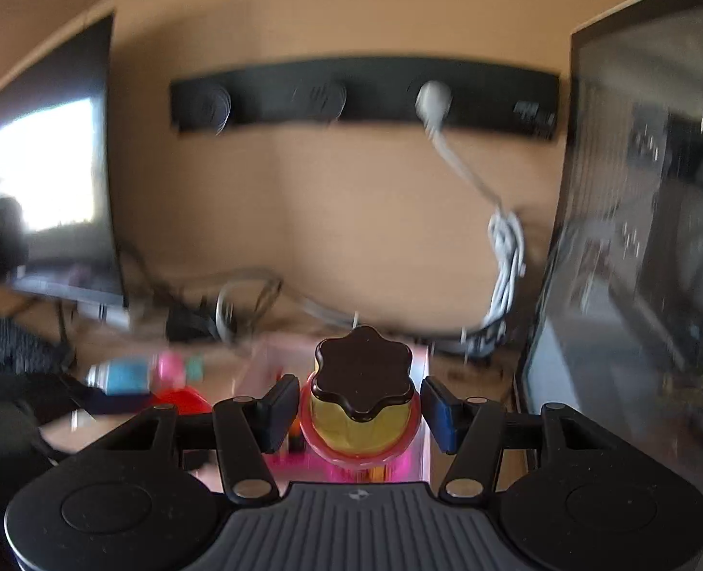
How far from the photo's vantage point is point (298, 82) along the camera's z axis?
362 mm

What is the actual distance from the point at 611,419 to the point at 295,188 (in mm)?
414

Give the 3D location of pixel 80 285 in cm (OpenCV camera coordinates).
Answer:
(-40.9, -0.5, 43.4)

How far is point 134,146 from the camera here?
46.4 centimetres

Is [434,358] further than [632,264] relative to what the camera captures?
Yes

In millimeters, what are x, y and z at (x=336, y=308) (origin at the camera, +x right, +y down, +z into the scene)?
(-21, 32, 501)

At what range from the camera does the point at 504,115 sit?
1.068ft

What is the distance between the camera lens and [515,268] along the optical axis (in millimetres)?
381

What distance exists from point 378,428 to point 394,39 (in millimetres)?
386

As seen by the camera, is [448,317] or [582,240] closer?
[582,240]

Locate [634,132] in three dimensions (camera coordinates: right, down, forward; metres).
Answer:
(0.184, -0.103, 0.167)

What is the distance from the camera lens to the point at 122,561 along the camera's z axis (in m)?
0.032

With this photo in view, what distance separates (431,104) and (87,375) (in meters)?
0.570

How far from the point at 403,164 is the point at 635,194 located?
0.864 ft

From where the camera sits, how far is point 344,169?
16.34 inches

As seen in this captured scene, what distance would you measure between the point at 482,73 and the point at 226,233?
391 mm

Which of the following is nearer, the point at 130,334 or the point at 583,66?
the point at 583,66

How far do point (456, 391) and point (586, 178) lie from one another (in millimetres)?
286

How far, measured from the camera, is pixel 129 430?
2.78 inches

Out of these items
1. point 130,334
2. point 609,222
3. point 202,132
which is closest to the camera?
point 609,222

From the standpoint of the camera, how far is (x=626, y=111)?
17.1cm

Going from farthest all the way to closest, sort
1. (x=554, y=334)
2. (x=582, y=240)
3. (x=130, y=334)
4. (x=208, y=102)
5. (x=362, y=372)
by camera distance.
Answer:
(x=130, y=334) > (x=208, y=102) > (x=554, y=334) > (x=582, y=240) > (x=362, y=372)

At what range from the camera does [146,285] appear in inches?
22.51
